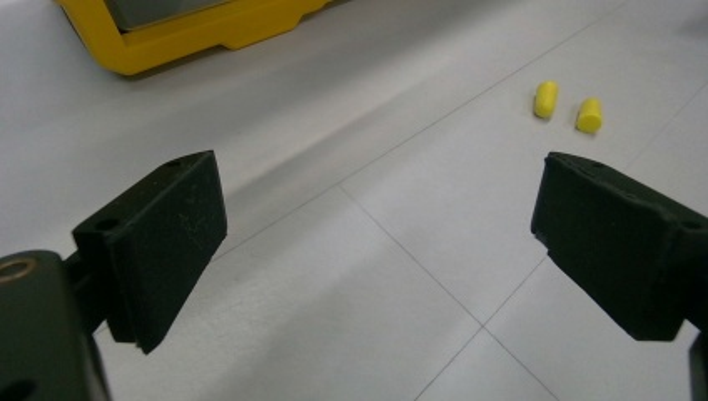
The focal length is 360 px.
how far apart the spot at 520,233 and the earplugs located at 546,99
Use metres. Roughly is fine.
The distance is about 0.10 metres.
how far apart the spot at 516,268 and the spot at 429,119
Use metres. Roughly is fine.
The distance is about 0.10 metres.
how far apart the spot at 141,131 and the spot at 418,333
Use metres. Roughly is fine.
The distance is about 0.18 metres.
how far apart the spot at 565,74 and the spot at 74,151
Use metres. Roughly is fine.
The distance is about 0.31 metres.
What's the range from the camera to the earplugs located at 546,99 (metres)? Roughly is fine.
About 0.22 metres.
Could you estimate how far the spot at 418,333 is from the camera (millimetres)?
Its depth is about 142 millimetres.
